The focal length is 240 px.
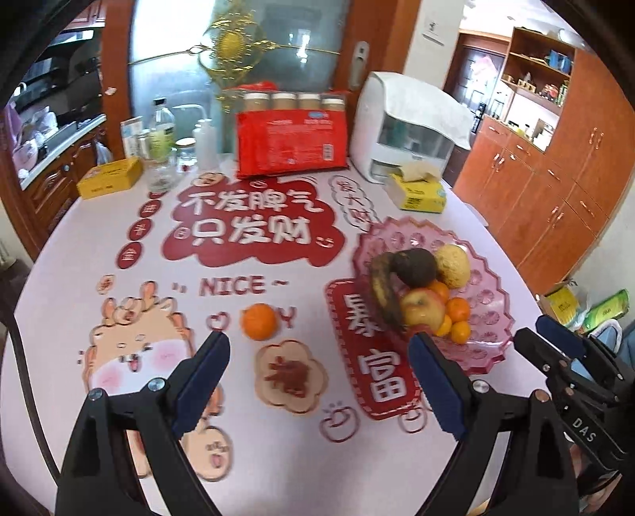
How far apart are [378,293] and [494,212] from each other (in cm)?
199.4

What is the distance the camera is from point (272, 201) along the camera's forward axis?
0.478 metres

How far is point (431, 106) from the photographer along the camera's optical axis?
437mm

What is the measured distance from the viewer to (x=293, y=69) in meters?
0.500

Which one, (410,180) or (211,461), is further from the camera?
(410,180)

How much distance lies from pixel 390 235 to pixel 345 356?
0.669 ft

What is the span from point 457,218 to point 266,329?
576 millimetres

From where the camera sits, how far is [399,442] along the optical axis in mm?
219

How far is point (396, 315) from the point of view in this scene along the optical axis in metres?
0.270

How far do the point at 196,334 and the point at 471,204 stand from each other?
2302 mm

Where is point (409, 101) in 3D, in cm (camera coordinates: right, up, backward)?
(20.9, 37.5, -42.2)

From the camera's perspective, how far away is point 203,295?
1.021ft

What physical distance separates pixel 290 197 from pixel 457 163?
112.95 inches

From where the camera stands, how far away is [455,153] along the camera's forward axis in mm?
2414

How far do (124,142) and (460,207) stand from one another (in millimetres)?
1002

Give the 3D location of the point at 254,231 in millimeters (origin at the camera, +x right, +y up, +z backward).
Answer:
(-106, 65, -411)

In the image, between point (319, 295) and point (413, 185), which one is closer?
point (319, 295)

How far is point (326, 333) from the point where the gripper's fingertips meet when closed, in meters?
0.182

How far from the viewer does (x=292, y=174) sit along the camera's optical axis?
0.565 m

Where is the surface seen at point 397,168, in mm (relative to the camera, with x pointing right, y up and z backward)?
(203, 253, -551)

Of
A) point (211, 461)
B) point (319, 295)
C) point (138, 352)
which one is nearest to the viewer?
point (211, 461)

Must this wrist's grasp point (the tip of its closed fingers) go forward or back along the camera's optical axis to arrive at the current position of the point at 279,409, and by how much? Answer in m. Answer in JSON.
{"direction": "forward", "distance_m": 0.102}

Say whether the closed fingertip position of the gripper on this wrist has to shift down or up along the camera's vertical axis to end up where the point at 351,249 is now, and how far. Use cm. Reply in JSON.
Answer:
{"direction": "up", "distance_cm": 6.8}

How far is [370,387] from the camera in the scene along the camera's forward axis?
26.4cm

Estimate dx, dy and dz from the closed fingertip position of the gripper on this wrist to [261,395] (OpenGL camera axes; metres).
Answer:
(-0.060, -0.104, -0.109)

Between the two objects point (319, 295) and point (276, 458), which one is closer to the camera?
point (276, 458)

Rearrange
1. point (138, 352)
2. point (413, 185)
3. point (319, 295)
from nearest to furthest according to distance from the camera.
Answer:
point (138, 352)
point (319, 295)
point (413, 185)
